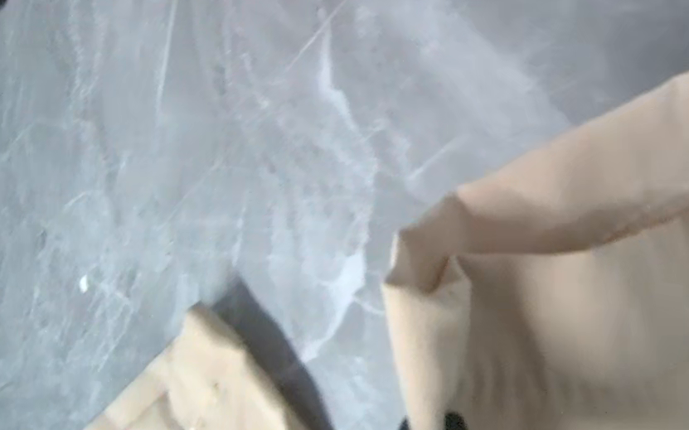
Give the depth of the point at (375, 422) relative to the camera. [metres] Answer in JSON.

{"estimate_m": 0.19}

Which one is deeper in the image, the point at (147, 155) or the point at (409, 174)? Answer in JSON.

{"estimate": "point at (147, 155)"}

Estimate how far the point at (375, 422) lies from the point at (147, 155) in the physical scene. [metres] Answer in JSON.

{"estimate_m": 0.13}

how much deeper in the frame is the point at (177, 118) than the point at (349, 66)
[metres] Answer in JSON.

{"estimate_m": 0.03}

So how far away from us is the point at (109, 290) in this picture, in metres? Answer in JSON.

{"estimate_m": 0.24}

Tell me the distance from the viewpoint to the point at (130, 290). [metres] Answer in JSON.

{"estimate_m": 0.24}

